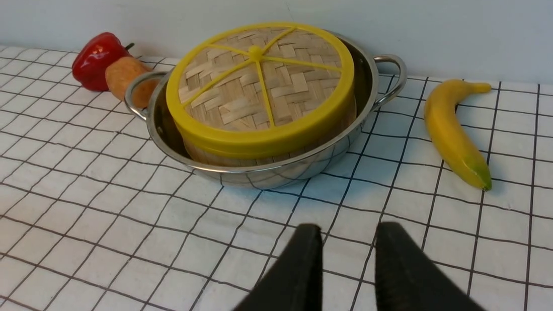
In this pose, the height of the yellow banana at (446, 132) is 3.3 cm.
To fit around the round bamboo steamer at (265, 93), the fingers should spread 21.0 cm.
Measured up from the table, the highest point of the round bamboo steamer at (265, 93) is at 10.9 cm.
